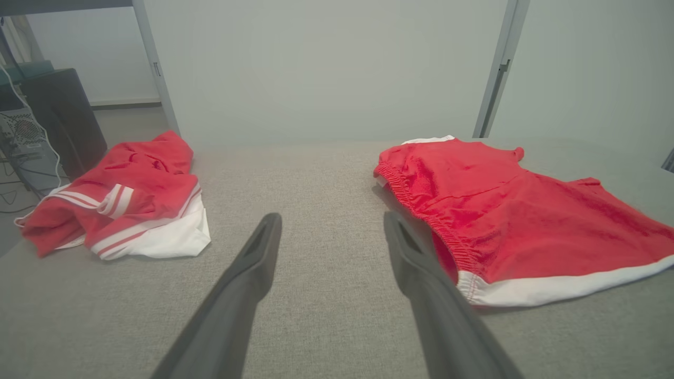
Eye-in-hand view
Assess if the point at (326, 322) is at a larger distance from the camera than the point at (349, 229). Nope
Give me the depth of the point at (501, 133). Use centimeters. 89.6 cm
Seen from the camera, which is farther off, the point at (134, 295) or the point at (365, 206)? The point at (365, 206)
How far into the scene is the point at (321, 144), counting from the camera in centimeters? 51.5 cm
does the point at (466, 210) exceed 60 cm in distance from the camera Nope
